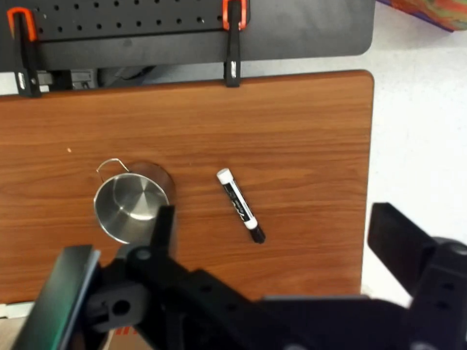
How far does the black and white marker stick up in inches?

The black and white marker stands 0.6 inches high.

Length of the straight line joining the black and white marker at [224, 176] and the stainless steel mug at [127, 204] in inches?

The distance of the black and white marker at [224, 176] from the stainless steel mug at [127, 204] is about 5.8 inches.

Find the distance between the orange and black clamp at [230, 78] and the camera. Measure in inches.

The orange and black clamp at [230, 78] sits 18.1 inches from the camera.

